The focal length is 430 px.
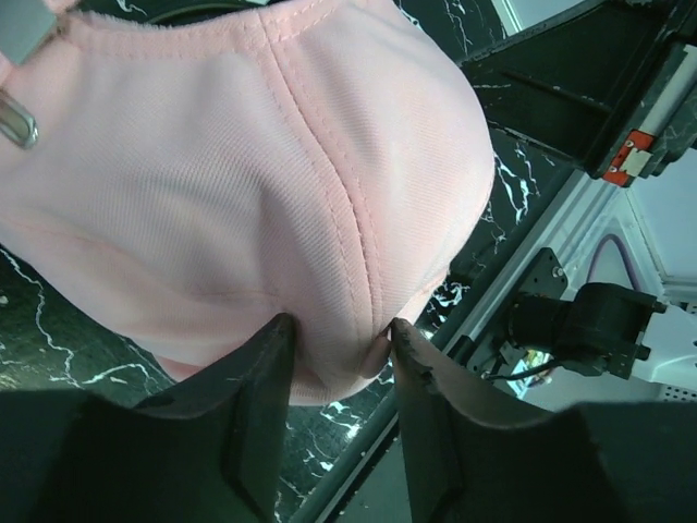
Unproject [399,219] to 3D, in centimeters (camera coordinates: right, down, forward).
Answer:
(1.5, -1.4, 12.7)

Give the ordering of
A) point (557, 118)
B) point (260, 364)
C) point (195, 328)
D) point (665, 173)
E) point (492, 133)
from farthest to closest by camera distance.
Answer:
point (665, 173) → point (492, 133) → point (557, 118) → point (195, 328) → point (260, 364)

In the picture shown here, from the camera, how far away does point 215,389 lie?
7.7cm

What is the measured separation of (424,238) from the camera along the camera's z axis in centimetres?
13.4

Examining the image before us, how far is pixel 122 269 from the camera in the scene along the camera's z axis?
0.14 m

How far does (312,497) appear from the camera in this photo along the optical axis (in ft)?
1.28

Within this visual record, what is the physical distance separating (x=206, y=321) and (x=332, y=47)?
3.91 inches

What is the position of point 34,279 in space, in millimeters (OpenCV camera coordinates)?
(-209, 9, 277)

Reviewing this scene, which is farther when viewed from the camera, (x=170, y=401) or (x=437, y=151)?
(x=437, y=151)

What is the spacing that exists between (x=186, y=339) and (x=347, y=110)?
99 mm

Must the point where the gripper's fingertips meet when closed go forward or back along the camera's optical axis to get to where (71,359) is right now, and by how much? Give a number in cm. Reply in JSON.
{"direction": "forward", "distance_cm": 14.0}

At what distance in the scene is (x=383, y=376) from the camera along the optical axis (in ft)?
1.40

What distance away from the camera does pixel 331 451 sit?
400 millimetres

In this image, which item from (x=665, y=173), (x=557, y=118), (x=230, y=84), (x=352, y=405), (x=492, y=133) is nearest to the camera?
(x=230, y=84)

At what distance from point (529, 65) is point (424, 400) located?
0.15m

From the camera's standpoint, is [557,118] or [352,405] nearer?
[557,118]

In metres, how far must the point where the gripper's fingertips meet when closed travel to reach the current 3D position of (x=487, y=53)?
0.13

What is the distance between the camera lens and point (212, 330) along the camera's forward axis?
0.497ft

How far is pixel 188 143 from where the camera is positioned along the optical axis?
0.12m

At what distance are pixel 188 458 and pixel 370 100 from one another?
4.07 inches

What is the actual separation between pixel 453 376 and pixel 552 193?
541 millimetres

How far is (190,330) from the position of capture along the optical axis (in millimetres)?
152

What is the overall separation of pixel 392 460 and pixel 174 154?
15.83 inches

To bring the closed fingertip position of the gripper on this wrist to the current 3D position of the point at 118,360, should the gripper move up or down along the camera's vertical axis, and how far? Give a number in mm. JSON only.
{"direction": "down", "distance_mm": 49}

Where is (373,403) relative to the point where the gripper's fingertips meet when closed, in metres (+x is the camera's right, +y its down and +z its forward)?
(0.025, 0.118, 0.273)

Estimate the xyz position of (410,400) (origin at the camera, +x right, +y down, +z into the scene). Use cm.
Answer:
(1.5, 3.5, 10.9)

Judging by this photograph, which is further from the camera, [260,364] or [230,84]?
[230,84]
